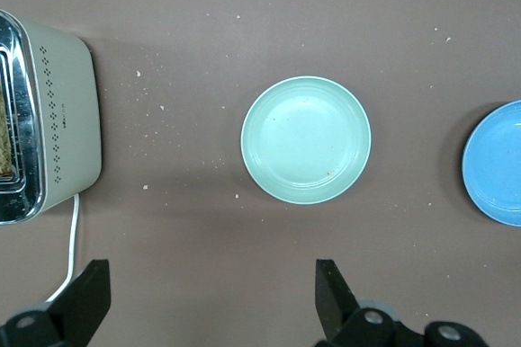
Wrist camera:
**Question:** In this picture, the mint-green plate at [307, 138] is left of the gripper or right?
**Answer:** right

**Question:** Give the straight-line distance between the beige toaster at [57, 127] and the tool tip. In meters, please. Just the number.
**Answer:** 0.344

**Question:** how far is the mint-green plate at [307, 138] in front of gripper along the direction its pointing
In meters, please. Just the number.
**Answer:** 0.388

**Question:** The mint-green plate at [307, 138] relative to the end effector axis, up/down, as seen from the wrist camera? In meters, please. Just the number. Count up as positive.
**Answer:** 0.022

